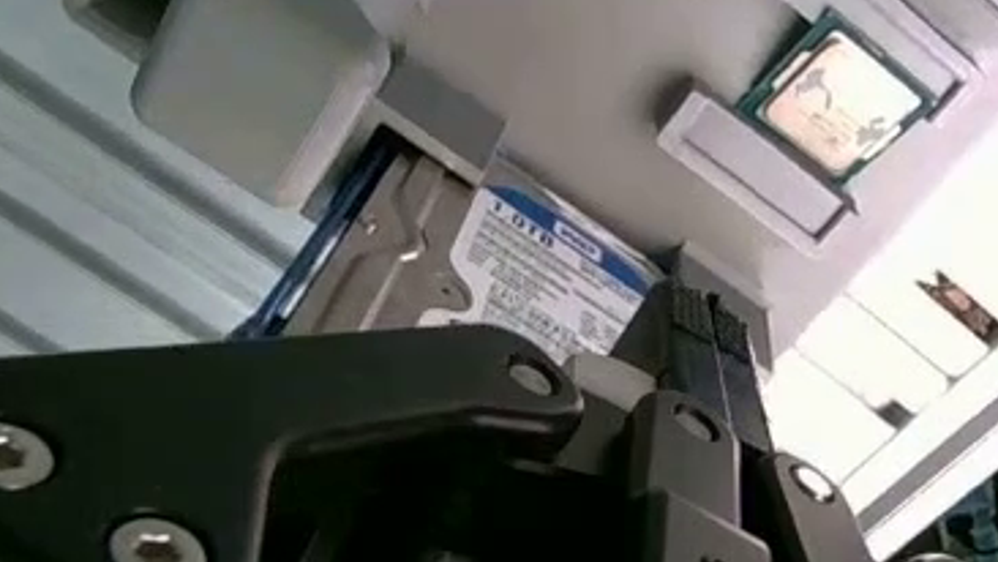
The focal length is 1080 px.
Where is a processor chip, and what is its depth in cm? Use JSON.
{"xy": [833, 102], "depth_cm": 28.0}
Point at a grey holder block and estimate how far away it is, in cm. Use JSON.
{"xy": [707, 135], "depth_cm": 28.7}
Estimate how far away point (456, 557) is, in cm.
10.9
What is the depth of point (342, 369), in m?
0.099
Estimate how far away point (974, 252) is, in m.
0.319
